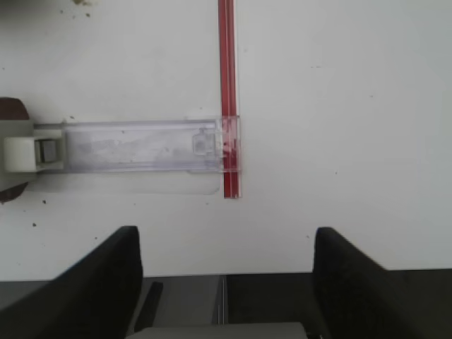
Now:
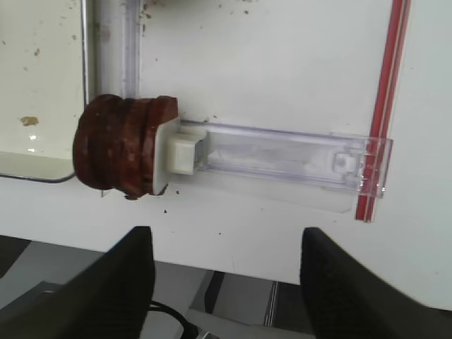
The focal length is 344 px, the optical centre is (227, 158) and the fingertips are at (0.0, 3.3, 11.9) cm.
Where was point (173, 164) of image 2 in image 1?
[12, 163]
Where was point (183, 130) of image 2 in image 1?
[36, 132]
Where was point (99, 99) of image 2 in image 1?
out of view
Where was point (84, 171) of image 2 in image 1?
out of view
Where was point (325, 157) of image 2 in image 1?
[184, 141]
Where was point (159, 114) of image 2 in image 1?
out of view
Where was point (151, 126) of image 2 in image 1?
out of view
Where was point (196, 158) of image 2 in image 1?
[47, 157]
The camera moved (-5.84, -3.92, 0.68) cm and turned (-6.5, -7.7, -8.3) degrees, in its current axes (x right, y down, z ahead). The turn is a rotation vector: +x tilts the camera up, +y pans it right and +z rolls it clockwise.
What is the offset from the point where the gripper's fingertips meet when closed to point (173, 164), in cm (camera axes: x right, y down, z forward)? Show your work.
In image 1: (12, 163)
Lens distortion: small
With the camera's turn undone = (12, 163) rotated by (6.5, 7.7, 8.3) degrees = (74, 99)
Disparity in x = 74 - 173 = -99 px
Pixels from centre = 74 - 227 = -153 px
Depth = (focal length · move right - pixels from centre · move ahead) / disparity = (344 · (-5.84) - (-153) · 0.68) / (-99) = (-2008.96 - (-104.04)) / (-99) = -1904.92 / (-99) = 19.2 cm
Right of the camera = (x - centre x) · depth / focal length = (173 - 227) · 19.2 / 344 = -3.0 cm
Down from the camera = (y - centre y) · depth / focal length = (164 - 158) · 19.2 / 344 = 0.3 cm
Offset = (right, down, depth) - fingertips = (-3.0, 0.3, 19.2) - (0.0, 3.3, 11.9) = (-3.0, -3.0, 7.3) cm
Between the fingers? no
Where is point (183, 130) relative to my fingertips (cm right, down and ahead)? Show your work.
In image 1: (36, 132)
Lens distortion: small
With the camera's turn undone = (36, 132) rotated by (6.5, 7.7, 8.3) degrees = (98, 72)
Disparity in x = 98 - 183 = -85 px
Pixels from centre = 98 - 227 = -129 px
Depth = (focal length · move right - pixels from centre · move ahead) / disparity = (344 · (-5.84) - (-129) · 0.68) / (-85) = (-2008.96 - (-87.72)) / (-85) = -1921.24 / (-85) = 22.6 cm
Right of the camera = (x - centre x) · depth / focal length = (183 - 227) · 22.6 / 344 = -2.9 cm
Down from the camera = (y - centre y) · depth / focal length = (130 - 158) · 22.6 / 344 = -1.8 cm
Offset = (right, down, depth) - fingertips = (-2.9, -1.8, 22.6) - (0.0, 3.3, 11.9) = (-2.9, -5.1, 10.7) cm
Between the fingers? no
